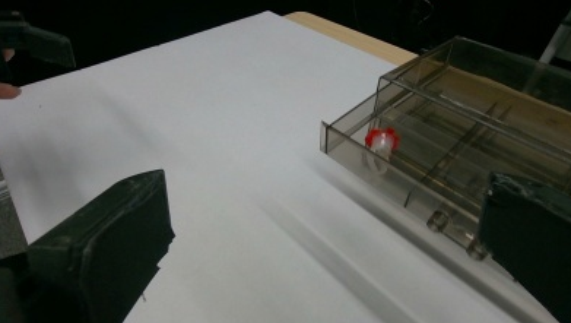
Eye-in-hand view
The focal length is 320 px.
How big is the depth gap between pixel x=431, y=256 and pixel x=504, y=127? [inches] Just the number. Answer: 1.5
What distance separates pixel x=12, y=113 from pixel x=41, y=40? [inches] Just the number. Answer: 8.1
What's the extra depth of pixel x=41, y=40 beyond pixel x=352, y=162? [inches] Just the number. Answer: 1.6
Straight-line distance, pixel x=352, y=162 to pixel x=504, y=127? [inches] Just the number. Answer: 4.3
